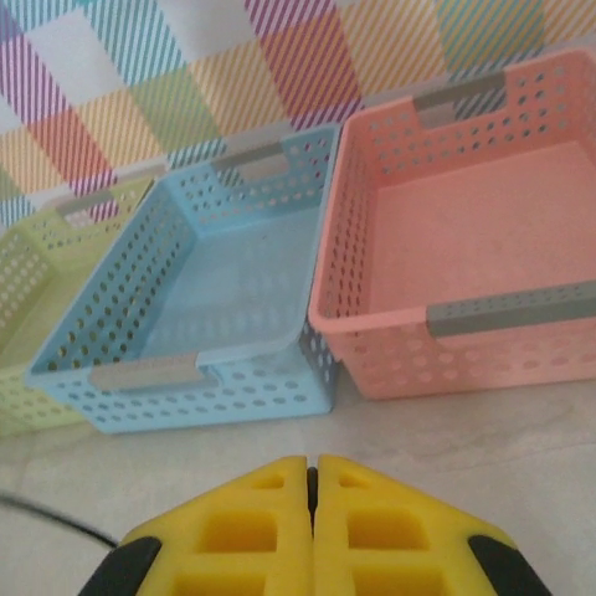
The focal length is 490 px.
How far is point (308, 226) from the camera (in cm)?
50.3
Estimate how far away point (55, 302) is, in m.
0.58
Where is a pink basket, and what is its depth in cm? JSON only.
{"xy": [518, 245], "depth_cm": 37.2}
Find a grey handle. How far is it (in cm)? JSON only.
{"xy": [576, 301], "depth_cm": 21.7}
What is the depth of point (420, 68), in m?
0.48
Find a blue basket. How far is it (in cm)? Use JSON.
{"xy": [188, 332], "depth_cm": 44.4}
